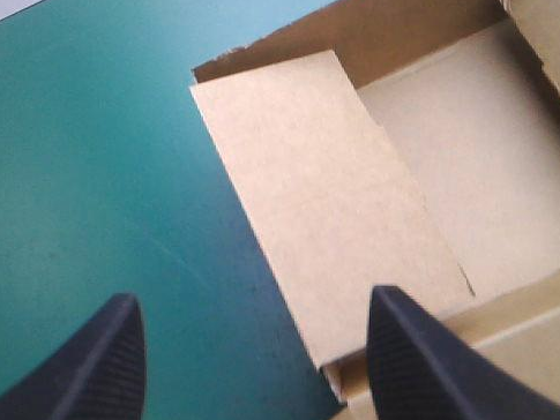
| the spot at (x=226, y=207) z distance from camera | 42 cm. |
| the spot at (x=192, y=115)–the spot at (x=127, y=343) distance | 36 cm. |
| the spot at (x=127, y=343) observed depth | 10 cm. |
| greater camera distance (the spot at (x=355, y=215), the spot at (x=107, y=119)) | The spot at (x=107, y=119). |
